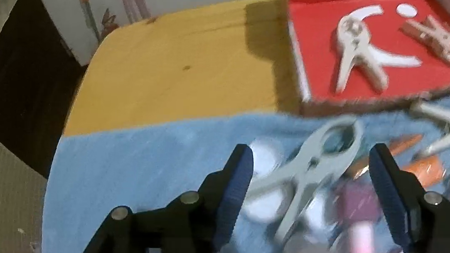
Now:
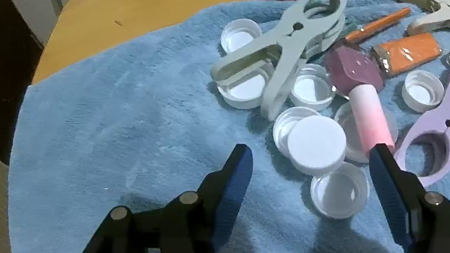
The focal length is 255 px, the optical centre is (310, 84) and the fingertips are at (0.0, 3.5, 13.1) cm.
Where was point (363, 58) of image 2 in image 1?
[367, 196]
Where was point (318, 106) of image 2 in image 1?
[323, 231]
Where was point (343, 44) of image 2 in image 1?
[353, 181]
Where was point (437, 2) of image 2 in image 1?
out of view
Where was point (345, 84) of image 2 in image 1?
[346, 220]
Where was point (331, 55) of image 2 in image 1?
[341, 187]
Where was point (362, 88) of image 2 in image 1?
[358, 225]
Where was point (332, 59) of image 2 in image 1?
[339, 196]
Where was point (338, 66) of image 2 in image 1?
[344, 203]
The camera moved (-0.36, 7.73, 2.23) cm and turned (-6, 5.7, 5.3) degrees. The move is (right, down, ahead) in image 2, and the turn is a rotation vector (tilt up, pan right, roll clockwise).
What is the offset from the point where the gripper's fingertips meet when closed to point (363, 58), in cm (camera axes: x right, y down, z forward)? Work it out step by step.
Match in image 1: (367, 196)
Lens distortion: too large to triangulate
Depth by eye ≈ 16.1 cm
Right of the camera = (x - centre x) * depth / focal length = (363 - 310) * 16.1 / 255 = 3.3 cm
Down from the camera = (y - centre y) * depth / focal length = (58 - 84) * 16.1 / 255 = -1.6 cm
Offset = (right, down, depth) - fingertips = (3.3, -1.6, 16.1) - (0.0, 3.5, 13.1) = (3.3, -5.1, 3.0) cm
Between the fingers? no
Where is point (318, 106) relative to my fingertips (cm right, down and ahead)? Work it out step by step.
Match in image 1: (323, 231)
Lens distortion: too large to triangulate
Depth by eye ≈ 15.7 cm
Right of the camera = (x - centre x) * depth / focal length = (318 - 310) * 15.7 / 255 = 0.5 cm
Down from the camera = (y - centre y) * depth / focal length = (106 - 84) * 15.7 / 255 = 1.4 cm
Offset = (right, down, depth) - fingertips = (0.5, 1.4, 15.7) - (0.0, 3.5, 13.1) = (0.5, -2.1, 2.6) cm
Between the fingers? no
